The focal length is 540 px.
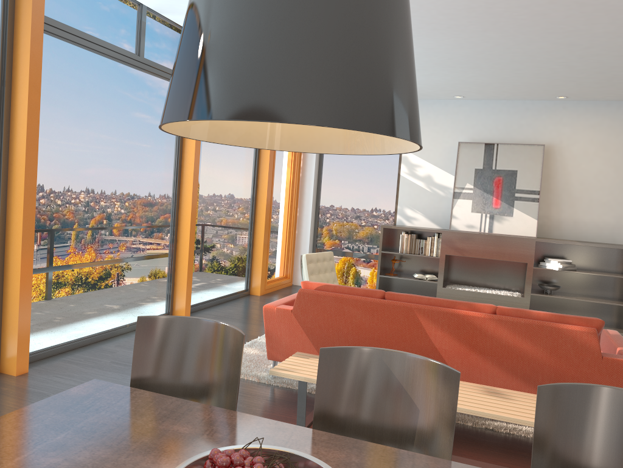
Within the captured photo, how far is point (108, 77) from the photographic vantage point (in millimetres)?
4912

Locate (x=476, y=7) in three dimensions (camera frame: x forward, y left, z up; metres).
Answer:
(4.44, -1.36, 1.83)

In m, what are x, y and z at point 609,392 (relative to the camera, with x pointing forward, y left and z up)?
(1.67, -0.92, -0.51)

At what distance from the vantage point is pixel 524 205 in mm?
7709

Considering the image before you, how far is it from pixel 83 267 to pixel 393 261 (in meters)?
4.67

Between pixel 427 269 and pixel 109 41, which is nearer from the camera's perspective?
pixel 109 41

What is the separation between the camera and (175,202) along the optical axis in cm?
603

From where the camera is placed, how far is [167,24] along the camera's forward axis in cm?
565

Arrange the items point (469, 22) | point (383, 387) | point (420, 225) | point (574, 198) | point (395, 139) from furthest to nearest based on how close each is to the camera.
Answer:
point (420, 225) > point (574, 198) > point (469, 22) > point (383, 387) > point (395, 139)

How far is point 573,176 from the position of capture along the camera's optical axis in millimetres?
7750

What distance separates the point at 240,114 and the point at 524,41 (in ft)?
16.8

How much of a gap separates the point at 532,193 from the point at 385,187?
224 centimetres

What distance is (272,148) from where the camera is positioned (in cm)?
146

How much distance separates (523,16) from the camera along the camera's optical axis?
4567 mm

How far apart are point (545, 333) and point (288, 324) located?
181cm

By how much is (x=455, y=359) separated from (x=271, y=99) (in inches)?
125

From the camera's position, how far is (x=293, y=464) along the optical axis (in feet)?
4.68

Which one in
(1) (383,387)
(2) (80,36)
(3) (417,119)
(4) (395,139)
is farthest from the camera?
(2) (80,36)

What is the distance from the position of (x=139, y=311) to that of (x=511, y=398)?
3823 mm

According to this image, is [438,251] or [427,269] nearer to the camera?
[438,251]

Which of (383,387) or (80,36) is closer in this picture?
(383,387)

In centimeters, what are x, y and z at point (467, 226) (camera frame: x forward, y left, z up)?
(793, -229, 3)

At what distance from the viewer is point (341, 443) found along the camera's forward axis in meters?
1.71
